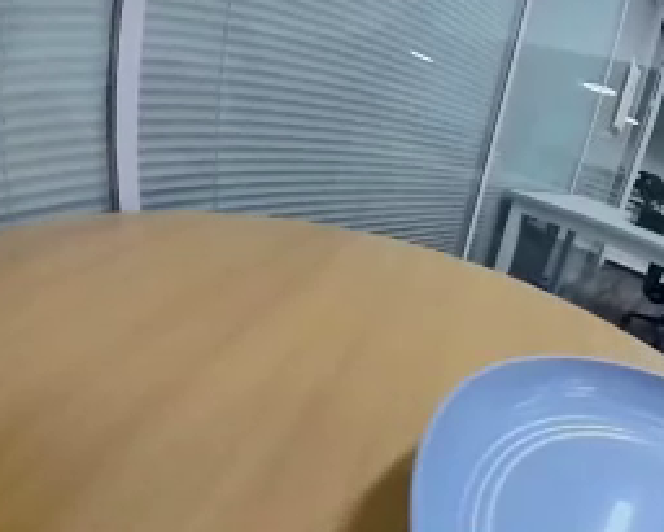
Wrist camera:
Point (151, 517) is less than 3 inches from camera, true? No
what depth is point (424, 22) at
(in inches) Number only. 35.2
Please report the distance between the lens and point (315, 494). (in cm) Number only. 14.8
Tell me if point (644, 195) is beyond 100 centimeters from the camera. Yes
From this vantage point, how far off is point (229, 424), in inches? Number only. 7.3
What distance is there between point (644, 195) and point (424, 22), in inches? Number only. 79.1
